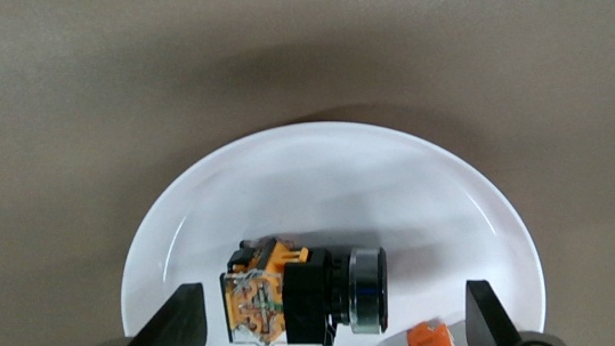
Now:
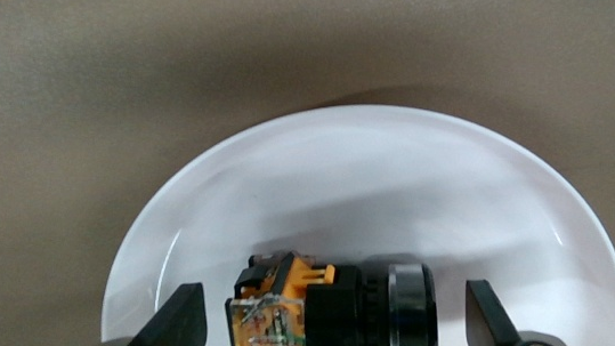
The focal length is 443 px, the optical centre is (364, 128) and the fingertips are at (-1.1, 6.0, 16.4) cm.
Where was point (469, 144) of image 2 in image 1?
[419, 152]
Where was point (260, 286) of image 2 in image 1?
[248, 264]
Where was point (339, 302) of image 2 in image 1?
[310, 277]
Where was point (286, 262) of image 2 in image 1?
[270, 245]
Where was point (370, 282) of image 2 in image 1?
[335, 261]
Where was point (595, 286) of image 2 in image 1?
[519, 264]
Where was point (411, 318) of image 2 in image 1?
[367, 289]
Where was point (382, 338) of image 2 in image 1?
[343, 305]
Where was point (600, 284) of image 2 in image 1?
[522, 263]
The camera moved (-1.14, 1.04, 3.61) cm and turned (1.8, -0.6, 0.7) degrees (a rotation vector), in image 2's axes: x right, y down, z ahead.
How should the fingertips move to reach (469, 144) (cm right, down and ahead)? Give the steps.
In image 1: (419, 152)
Lens distortion: small
Corrected for the turn = (419, 152) rotated by (-1.8, 0.6, -0.7) degrees = (424, 165)
Parallax in x = 424 - 469 = -45 px
Pixels from centre = 424 - 364 = 60 px
Depth = (focal length * move right - pixels from centre * move ahead) / parallax = (443 * (-1.14) - 60 * 3.61) / (-45) = (-505.02 - 216.6) / (-45) = -721.62 / (-45) = 16.0 cm
Right of the camera = (x - centre x) * depth / focal length = (469 - 364) * 16.0 / 443 = 3.8 cm
Down from the camera = (y - centre y) * depth / focal length = (144 - 128) * 16.0 / 443 = 0.6 cm
From the fingertips = (right, down, depth) - fingertips = (3.8, 0.6, 16.0) - (-1.1, 6.0, 16.4) = (4.9, -5.4, -0.4) cm
Is that point where the fingertips would close? no
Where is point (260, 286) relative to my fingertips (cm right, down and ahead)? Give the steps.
In image 1: (248, 264)
Lens distortion: small
Corrected for the turn = (248, 264) rotated by (-1.8, 0.6, -0.7) degrees = (254, 280)
Parallax in x = 254 - 260 = -6 px, too small to triangulate
Depth by eye: about 15.4 cm
Right of the camera = (x - centre x) * depth / focal length = (260 - 364) * 15.4 / 443 = -3.6 cm
Down from the camera = (y - centre y) * depth / focal length = (286 - 128) * 15.4 / 443 = 5.5 cm
From the fingertips = (right, down, depth) - fingertips = (-3.6, 5.5, 15.4) - (-1.1, 6.0, 16.4) = (-2.5, -0.5, -1.0) cm
Is that point where the fingertips would close? maybe
